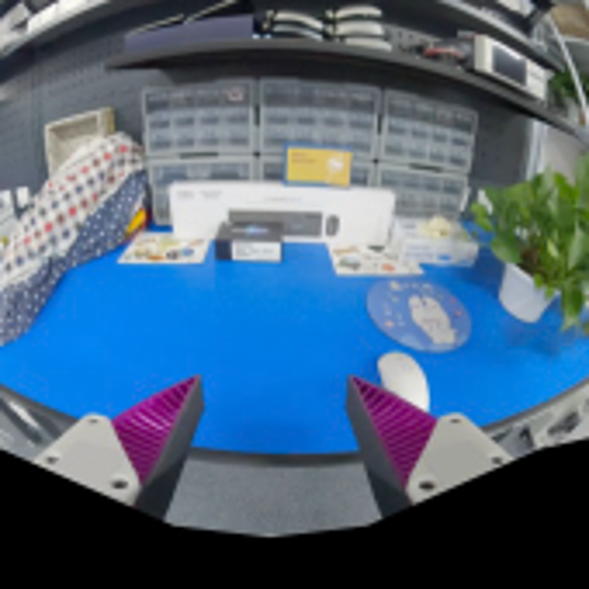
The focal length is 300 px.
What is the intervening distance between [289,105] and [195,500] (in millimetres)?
1282

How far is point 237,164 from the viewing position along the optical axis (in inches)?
26.30

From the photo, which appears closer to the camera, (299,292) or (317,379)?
(317,379)

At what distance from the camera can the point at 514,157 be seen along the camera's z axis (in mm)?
779

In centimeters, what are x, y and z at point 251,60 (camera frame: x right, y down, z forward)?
(-10.5, -62.1, 62.7)

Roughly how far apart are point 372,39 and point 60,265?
86.5 cm

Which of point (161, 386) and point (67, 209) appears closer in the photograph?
point (161, 386)

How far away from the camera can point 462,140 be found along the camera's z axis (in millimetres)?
627

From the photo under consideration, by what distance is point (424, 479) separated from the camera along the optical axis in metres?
0.070

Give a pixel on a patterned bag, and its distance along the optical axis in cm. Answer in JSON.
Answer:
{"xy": [57, 230], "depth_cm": 51.8}

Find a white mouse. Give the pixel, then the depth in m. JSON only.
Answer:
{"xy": [403, 379], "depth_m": 0.377}

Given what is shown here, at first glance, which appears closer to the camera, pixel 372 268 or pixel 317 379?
pixel 317 379

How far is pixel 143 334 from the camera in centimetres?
45.3

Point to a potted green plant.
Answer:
(563, 240)

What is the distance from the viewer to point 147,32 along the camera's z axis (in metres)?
0.403

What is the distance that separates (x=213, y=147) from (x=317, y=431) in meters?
0.634

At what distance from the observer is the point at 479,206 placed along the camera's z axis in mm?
506

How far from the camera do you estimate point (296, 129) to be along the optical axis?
62.3 cm

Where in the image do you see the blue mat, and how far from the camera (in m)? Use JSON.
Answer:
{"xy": [247, 344], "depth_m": 0.459}

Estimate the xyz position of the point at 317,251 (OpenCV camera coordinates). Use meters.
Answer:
(0.053, -0.099, 0.696)

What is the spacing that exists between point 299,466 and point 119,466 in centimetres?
30.6
